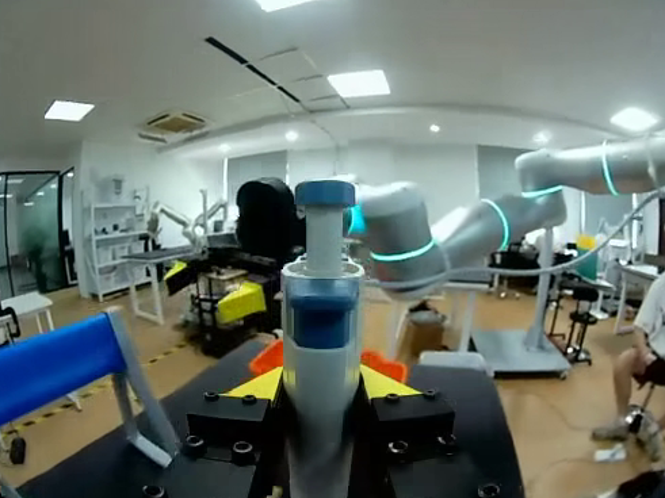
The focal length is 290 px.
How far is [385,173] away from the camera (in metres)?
5.042

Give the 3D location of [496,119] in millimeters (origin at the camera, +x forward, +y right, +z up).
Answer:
(3174, 2242, 1777)

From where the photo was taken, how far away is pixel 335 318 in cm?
7.8

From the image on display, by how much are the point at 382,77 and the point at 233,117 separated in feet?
7.442

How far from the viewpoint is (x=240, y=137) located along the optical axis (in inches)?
173.39

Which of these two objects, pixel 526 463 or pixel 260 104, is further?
pixel 260 104

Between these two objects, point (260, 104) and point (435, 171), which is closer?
point (260, 104)

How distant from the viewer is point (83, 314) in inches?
101.91

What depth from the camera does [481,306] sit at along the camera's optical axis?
131.46 inches

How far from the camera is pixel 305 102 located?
3.392 m

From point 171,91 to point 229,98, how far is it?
74.9cm

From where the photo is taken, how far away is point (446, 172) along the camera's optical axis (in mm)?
4803

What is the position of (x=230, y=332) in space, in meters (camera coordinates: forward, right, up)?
(2.550, -0.968, -0.795)

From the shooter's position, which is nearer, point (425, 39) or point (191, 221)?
point (425, 39)

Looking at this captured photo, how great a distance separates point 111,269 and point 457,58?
5213 mm

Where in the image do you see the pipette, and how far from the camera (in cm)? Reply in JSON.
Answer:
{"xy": [318, 356], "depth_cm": 7.9}

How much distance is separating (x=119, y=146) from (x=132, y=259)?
2.656 meters

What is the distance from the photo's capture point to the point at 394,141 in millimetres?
4956
